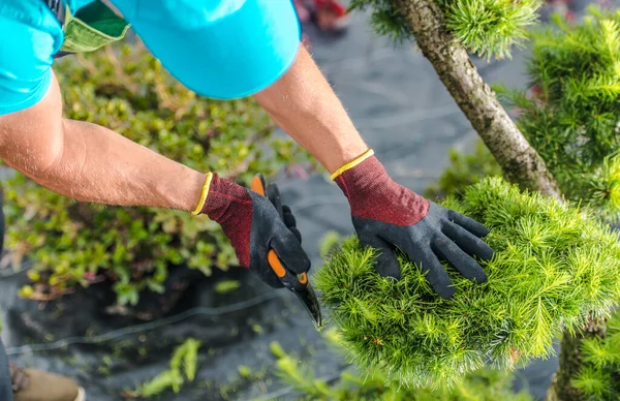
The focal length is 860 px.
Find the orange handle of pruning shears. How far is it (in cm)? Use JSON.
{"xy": [273, 254], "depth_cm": 108.1}
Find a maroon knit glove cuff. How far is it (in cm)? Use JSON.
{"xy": [380, 195], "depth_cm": 101.4}
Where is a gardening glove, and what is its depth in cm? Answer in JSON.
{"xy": [410, 226], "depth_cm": 99.0}
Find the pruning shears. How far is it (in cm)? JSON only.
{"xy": [279, 266], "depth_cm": 107.9}
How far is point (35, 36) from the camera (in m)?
0.871
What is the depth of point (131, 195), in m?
1.061
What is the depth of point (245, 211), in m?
1.076
